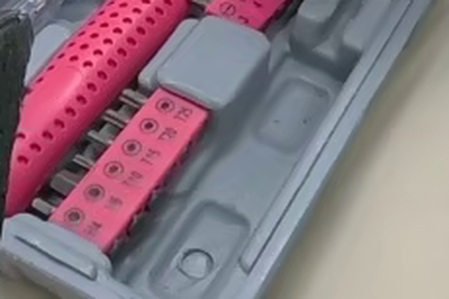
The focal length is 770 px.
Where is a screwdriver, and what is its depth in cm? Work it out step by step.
Pixel: (138, 18)
Edges: (94, 14), (149, 60)
Size in pixels = √((149 − 94)² + (60 − 14)²) = 72 px
Real size ≈ 2.1 cm
Depth = focal length × real size ÷ size in pixels = 770 × 2.1 ÷ 72 = 22.5 cm
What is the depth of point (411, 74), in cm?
24.0
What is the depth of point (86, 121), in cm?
20.5
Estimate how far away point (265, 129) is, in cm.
21.0
